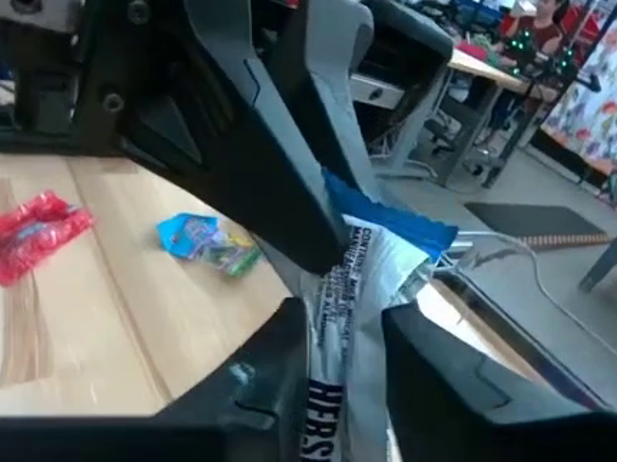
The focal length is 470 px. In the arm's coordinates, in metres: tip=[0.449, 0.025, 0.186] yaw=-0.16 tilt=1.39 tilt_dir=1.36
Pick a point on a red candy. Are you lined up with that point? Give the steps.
Red candy: at (2, 251)
Where the gripper would land if it went straight down: (352, 320)
Error right in the picture ≈ -0.199 m
Error up in the picture ≈ 0.211 m
Picture right, in the arm's axes = (cos(yaw), sin(yaw)) = (cos(-0.16), sin(-0.16)) = (0.987, -0.159)
Picture up, in the arm's axes = (-sin(yaw), cos(yaw)) = (0.159, 0.987)
Move = error right * picture right + error up * picture up = -0.199 * (0.987, -0.159) + 0.211 * (0.159, 0.987) = (-0.163, 0.240) m
New position = tip + move = (0.449, 0.025) + (-0.163, 0.240) = (0.286, 0.265) m
Distance to move = sqrt((-0.163)^2 + 0.240^2) = 0.290 m
Lined up (within 0.02 m)? 0.290 >= 0.02, so no
